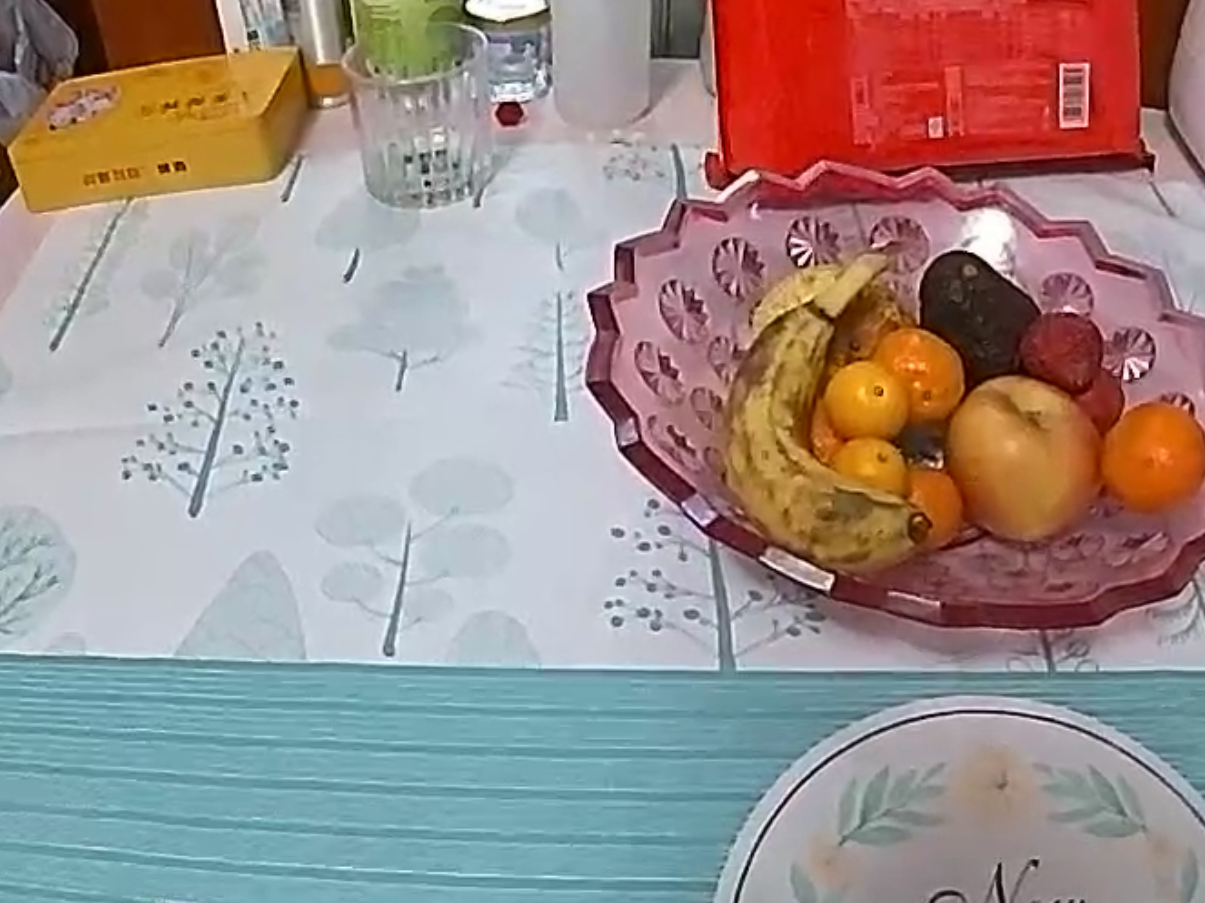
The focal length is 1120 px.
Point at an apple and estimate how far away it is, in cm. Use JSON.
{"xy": [1018, 446], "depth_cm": 40.7}
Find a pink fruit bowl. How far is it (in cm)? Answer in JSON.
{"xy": [675, 306], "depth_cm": 46.7}
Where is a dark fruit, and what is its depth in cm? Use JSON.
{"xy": [1058, 347], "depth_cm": 41.9}
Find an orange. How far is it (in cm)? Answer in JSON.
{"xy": [1160, 446], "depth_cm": 38.9}
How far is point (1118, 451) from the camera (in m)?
0.398
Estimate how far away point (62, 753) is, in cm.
38.3
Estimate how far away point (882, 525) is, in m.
0.351
